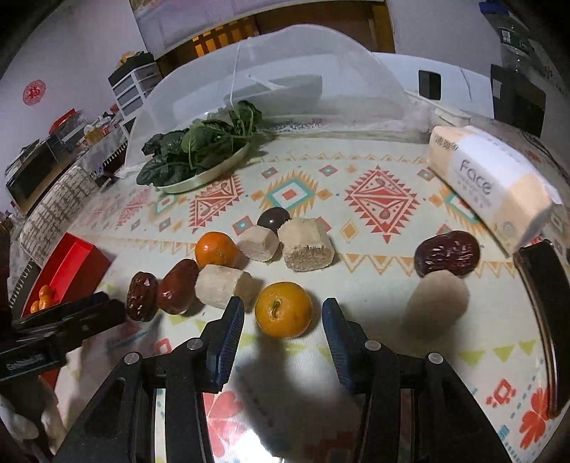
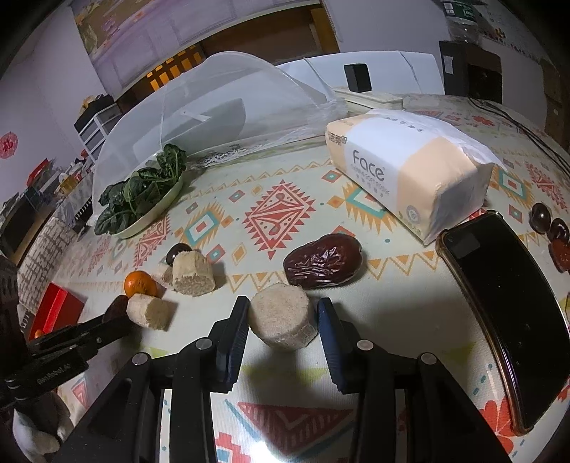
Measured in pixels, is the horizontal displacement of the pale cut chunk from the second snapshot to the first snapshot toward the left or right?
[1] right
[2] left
[1] right
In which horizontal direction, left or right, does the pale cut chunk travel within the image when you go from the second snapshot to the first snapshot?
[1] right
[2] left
[1] right
